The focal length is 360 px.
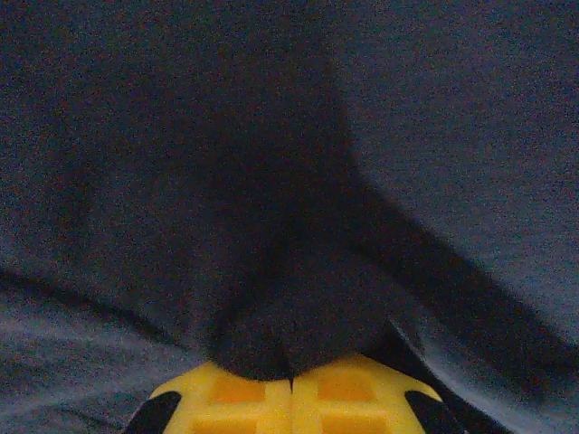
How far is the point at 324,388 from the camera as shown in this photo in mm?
64

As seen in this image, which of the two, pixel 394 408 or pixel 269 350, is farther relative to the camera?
pixel 269 350

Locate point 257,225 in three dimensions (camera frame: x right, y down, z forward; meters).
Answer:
(-0.007, 0.002, 0.085)

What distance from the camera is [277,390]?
0.064m

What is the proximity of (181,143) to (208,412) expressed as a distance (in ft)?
0.185

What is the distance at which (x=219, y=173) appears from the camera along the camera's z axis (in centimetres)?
8.3

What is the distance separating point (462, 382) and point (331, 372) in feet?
0.130

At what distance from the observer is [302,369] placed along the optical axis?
71 millimetres

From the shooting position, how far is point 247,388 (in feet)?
0.215

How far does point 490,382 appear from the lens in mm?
88

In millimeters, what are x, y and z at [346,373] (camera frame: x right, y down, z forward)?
(12, 31, 71)

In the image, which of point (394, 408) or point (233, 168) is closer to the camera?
point (394, 408)

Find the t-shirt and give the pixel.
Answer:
[271, 181]

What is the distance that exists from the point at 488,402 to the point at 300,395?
0.185ft

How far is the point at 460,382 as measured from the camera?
0.287 feet

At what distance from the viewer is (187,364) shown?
9.7 cm
